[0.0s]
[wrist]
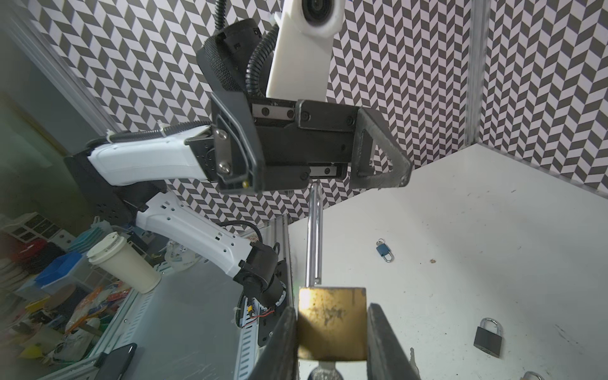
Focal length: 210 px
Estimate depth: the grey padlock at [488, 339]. It's 12.8 inches away.
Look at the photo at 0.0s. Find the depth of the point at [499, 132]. That's 26.2 inches.
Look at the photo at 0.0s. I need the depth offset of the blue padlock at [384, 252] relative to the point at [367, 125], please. 13.4 inches farther.
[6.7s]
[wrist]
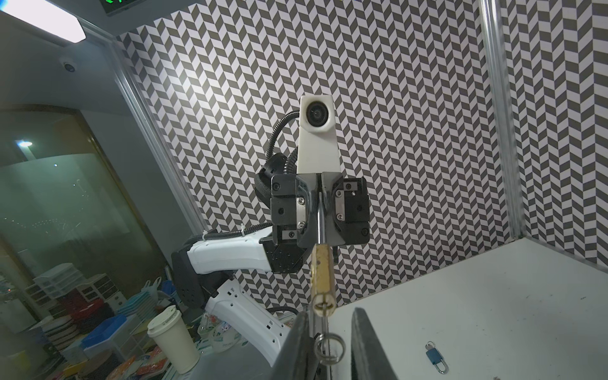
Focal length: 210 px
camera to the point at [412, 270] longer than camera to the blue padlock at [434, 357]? Yes
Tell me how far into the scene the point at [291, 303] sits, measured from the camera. Maybe 30.2 inches.
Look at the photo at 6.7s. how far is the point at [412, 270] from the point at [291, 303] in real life Straight line: 17.8 inches.
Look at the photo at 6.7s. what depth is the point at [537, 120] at The depth is 22.8 inches.
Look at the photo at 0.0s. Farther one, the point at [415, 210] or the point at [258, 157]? Farther: the point at [415, 210]
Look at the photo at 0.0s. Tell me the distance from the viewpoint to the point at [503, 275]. The camera is 15.6 inches from the point at [503, 275].
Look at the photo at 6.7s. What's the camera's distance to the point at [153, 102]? 23.4 inches or so.
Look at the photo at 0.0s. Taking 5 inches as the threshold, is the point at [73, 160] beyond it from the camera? Yes
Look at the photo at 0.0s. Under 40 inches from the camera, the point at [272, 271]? Yes
